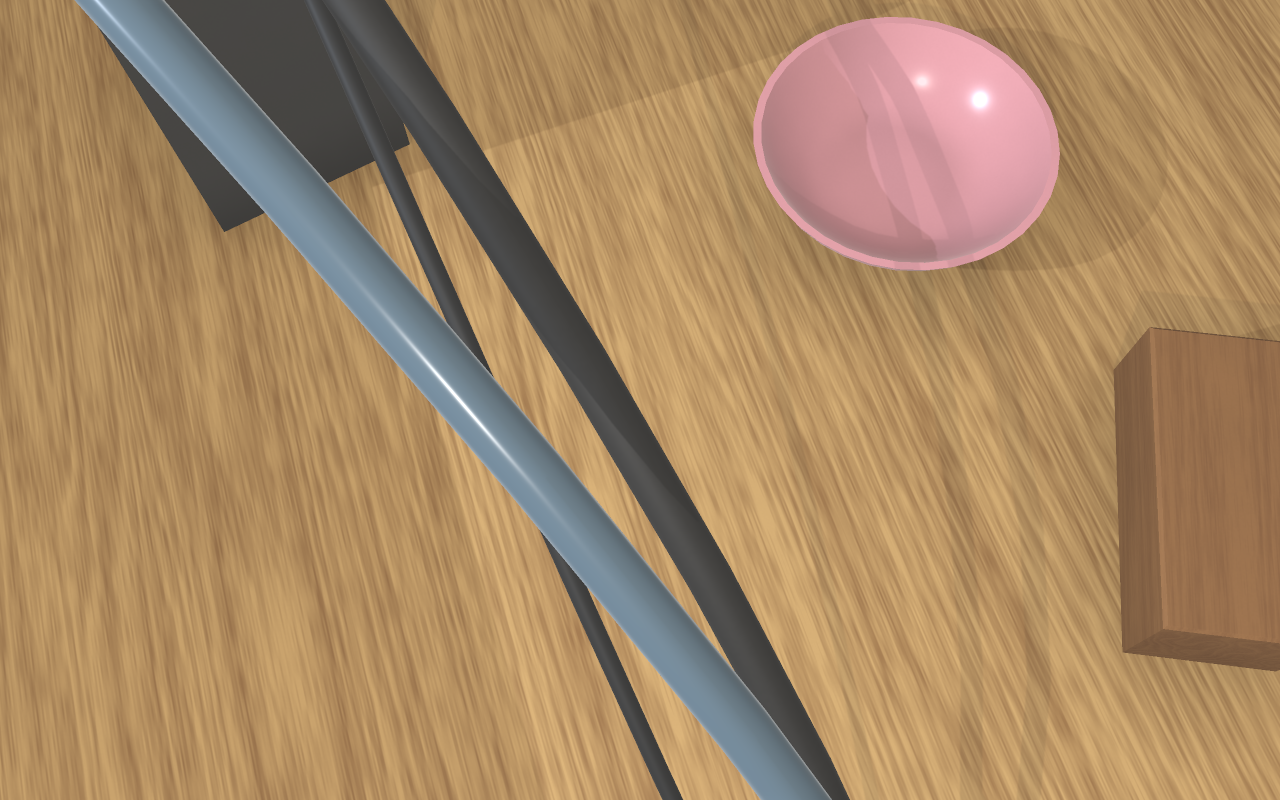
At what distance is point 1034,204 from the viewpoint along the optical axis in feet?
1.43

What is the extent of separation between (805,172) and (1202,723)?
0.24m

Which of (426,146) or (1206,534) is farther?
(1206,534)

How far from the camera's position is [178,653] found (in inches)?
15.78

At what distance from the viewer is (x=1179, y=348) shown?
40.2 cm

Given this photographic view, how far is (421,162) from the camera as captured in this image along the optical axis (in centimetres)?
47.8

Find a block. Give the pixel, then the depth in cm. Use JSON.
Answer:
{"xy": [1199, 497], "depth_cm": 38.1}

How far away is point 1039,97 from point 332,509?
301 millimetres

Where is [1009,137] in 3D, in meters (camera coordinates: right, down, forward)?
(0.142, -0.101, 0.462)

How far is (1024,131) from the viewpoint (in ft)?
1.50

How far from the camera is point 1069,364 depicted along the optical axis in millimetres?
441

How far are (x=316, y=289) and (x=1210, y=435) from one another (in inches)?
12.55

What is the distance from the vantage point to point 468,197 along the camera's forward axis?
0.13 m

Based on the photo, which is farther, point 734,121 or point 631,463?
point 734,121

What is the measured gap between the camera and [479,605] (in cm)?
40.7

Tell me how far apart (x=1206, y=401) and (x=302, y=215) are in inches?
14.20

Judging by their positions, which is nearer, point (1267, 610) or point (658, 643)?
point (658, 643)

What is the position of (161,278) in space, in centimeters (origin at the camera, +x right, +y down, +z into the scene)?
(-18.2, -4.6, 45.8)
